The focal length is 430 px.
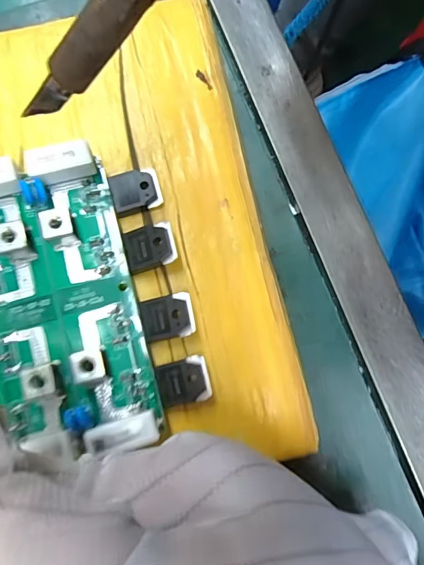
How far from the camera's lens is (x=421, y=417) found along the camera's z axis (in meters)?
0.16

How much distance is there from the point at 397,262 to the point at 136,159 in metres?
0.21

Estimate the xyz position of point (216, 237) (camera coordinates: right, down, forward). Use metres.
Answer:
(0.002, -0.017, 0.168)

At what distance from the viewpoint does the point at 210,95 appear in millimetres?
182

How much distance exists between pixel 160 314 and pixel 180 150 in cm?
6.7

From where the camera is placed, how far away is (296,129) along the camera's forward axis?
0.19 meters

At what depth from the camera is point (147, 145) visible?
0.578 ft

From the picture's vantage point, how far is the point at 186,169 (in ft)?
0.57

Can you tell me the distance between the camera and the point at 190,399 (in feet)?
0.48

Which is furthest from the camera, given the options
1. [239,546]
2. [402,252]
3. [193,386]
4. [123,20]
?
[402,252]

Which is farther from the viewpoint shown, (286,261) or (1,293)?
(286,261)

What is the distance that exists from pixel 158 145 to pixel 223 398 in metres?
0.10

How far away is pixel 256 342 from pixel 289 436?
0.118ft

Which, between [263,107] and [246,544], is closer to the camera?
[246,544]

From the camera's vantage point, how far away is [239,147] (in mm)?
176

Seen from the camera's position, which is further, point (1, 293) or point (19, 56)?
point (19, 56)

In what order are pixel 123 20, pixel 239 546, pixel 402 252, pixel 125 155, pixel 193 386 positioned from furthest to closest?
pixel 402 252
pixel 125 155
pixel 193 386
pixel 123 20
pixel 239 546

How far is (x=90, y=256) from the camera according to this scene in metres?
0.16

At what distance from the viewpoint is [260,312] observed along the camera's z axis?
16.3 cm

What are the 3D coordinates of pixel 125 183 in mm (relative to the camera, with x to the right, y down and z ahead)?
(-33, -37, 167)

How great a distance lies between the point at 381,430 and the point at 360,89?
264 millimetres

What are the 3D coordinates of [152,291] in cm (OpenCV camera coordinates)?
(-2.2, 0.4, 16.3)

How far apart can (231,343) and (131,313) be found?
3.8 cm
